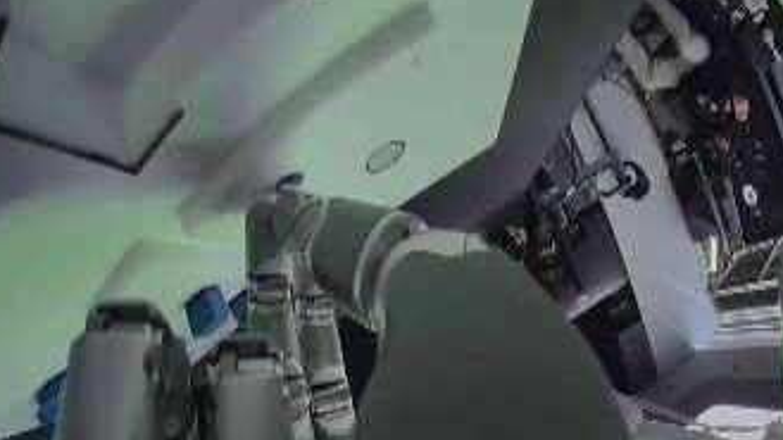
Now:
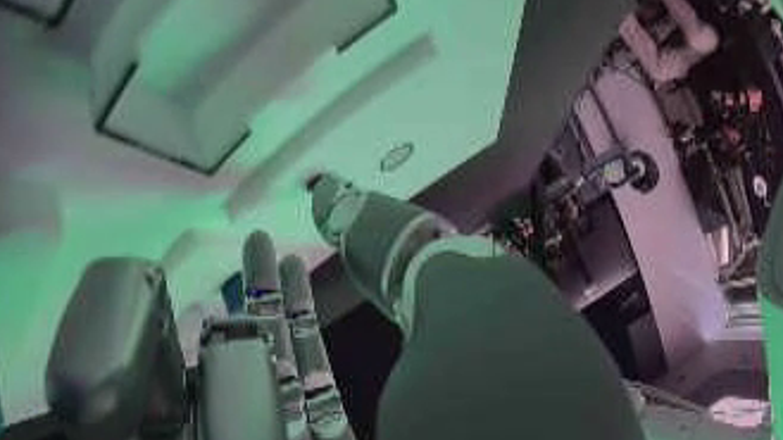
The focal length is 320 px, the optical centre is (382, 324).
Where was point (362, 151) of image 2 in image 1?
[344, 146]
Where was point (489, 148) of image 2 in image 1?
[487, 151]
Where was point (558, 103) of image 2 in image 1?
[560, 107]
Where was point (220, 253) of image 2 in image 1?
[177, 268]
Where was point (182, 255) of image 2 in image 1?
[131, 271]
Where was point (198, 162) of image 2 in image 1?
[118, 158]
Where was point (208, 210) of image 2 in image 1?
[158, 218]
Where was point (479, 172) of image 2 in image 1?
[475, 178]
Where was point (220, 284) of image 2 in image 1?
[183, 302]
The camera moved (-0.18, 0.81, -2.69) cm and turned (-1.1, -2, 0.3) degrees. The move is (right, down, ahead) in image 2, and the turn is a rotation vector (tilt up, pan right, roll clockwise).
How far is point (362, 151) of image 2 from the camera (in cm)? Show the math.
In image 1: (344, 146)
Lens distortion: too large to triangulate
Estimated depth ≈ 15.4 cm
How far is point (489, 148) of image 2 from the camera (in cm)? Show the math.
In image 1: (487, 151)
Lens distortion: too large to triangulate
Estimated depth ≈ 26.7 cm
